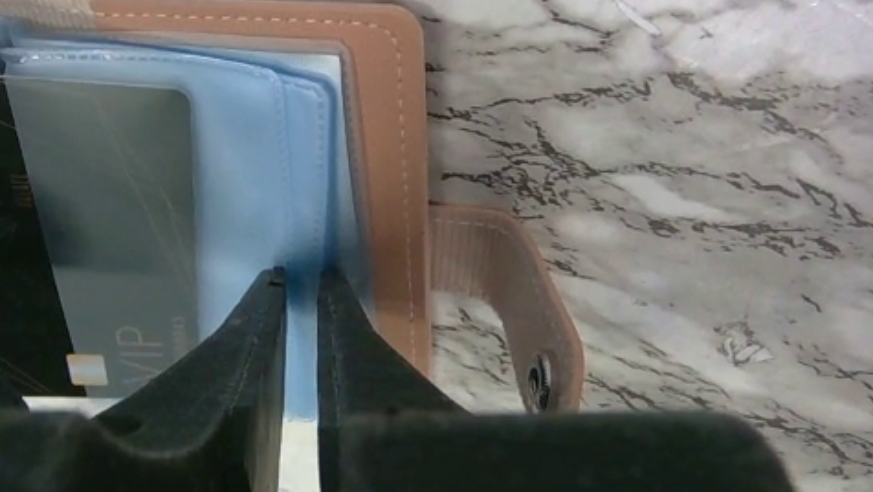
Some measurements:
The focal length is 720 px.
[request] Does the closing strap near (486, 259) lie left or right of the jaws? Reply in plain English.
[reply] I'm going with right.
